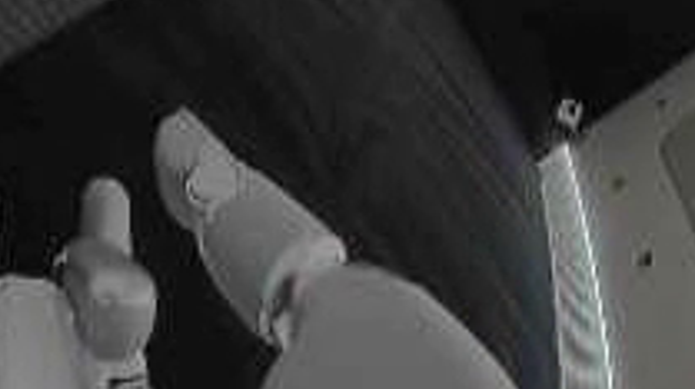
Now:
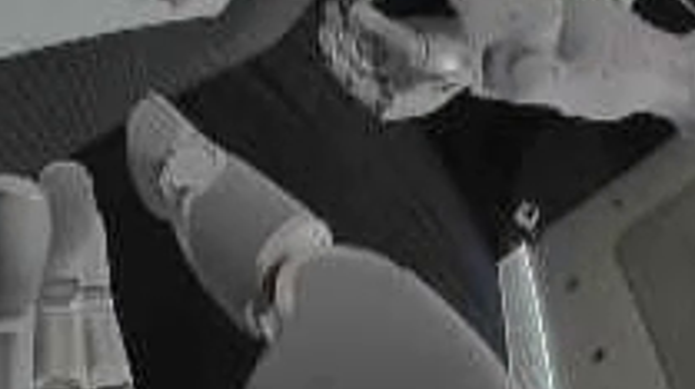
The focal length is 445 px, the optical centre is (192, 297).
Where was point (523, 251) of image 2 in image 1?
[566, 150]
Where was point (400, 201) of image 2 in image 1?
[438, 92]
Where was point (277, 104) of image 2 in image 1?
out of view
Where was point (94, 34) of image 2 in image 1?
out of view
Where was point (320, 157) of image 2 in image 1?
[353, 46]
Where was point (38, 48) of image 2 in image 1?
out of view
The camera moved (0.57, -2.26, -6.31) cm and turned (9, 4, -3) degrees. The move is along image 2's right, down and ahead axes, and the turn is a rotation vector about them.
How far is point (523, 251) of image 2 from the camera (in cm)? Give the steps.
Match in image 1: (566, 150)
Lens distortion: too large to triangulate
Estimated depth ≈ 225.6 cm
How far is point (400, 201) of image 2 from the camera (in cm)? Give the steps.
Match in image 1: (438, 92)
Lens distortion: too large to triangulate
Estimated depth ≈ 175.1 cm
